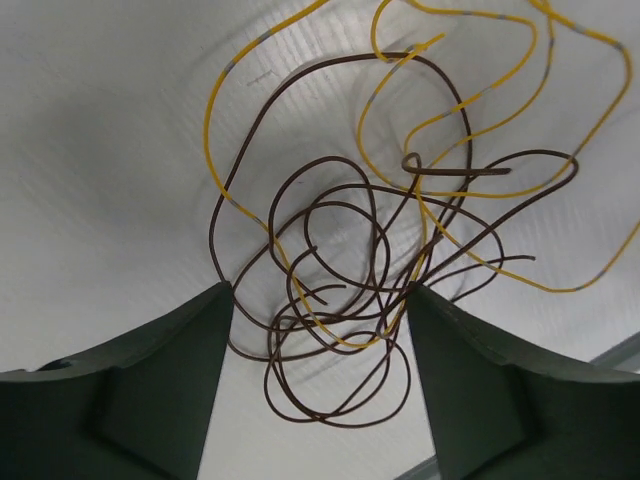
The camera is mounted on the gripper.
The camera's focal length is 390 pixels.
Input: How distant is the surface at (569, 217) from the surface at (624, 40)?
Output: roughly 8.3 cm
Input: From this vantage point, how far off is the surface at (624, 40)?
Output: roughly 16.8 cm
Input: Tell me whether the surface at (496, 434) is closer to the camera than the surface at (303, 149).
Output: yes
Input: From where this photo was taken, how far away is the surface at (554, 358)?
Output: roughly 7.8 cm
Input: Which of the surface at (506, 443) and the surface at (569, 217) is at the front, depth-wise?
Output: the surface at (506, 443)
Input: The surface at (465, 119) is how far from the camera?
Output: roughly 16.8 cm
